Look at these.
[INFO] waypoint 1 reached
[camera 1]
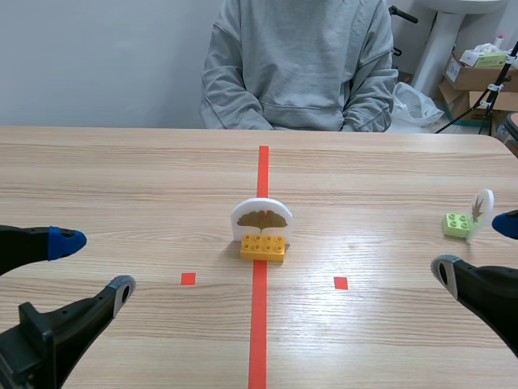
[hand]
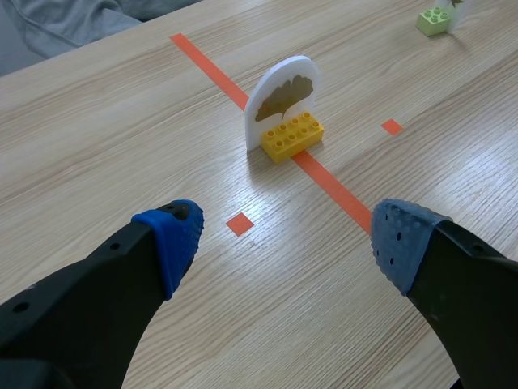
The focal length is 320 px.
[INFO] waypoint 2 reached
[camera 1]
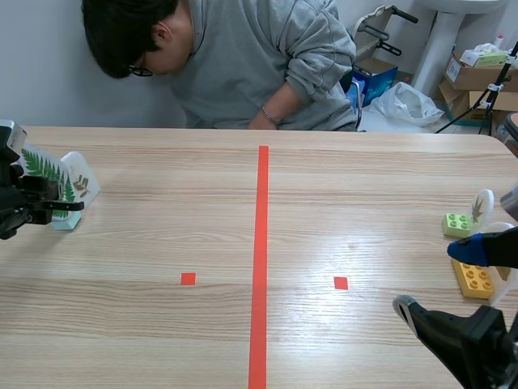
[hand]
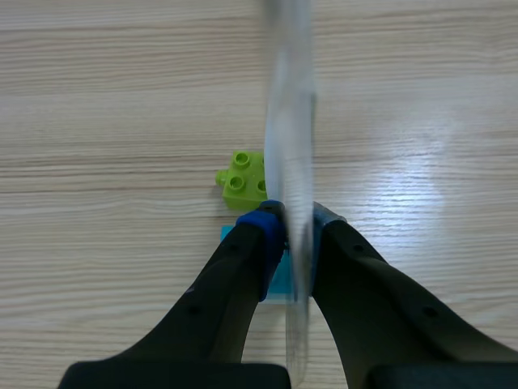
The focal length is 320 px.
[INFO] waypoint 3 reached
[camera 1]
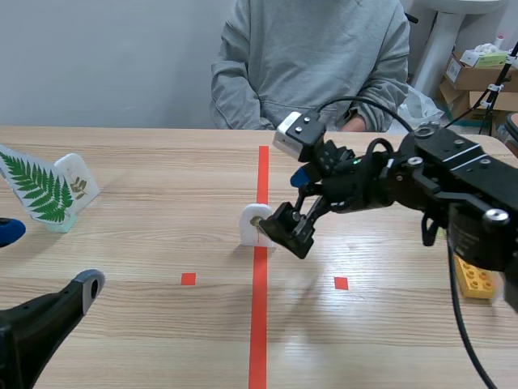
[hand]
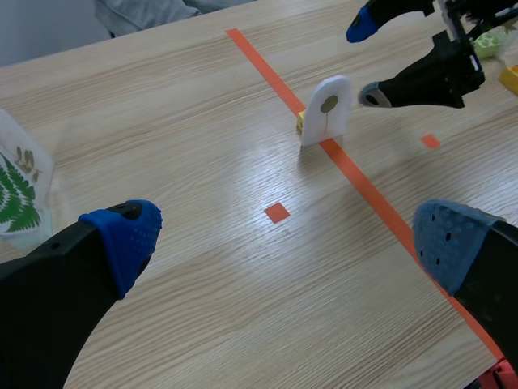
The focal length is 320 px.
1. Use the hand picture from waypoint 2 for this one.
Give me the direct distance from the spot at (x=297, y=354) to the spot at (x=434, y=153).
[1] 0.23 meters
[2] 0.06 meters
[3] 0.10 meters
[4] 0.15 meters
4
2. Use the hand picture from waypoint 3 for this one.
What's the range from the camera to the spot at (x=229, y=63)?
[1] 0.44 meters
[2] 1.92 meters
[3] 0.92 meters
1
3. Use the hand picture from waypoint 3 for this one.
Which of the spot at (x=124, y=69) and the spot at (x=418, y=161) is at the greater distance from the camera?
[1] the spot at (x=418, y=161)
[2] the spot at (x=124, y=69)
2
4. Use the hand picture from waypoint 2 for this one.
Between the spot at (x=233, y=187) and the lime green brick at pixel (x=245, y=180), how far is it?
0.01 meters
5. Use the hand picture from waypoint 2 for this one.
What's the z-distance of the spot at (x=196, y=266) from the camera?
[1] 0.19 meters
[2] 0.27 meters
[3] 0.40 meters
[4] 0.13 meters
1
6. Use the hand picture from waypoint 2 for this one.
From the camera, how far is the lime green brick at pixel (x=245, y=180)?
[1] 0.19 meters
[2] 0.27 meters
1
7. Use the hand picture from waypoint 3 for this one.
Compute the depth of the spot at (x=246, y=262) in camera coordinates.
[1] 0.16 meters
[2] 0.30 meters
2
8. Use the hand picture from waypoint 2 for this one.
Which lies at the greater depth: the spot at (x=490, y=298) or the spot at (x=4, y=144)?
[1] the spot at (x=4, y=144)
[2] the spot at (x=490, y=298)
1
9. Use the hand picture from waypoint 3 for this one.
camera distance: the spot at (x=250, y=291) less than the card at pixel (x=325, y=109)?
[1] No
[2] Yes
2
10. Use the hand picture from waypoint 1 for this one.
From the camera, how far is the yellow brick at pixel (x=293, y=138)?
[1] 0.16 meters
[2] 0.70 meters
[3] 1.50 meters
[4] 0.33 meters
4
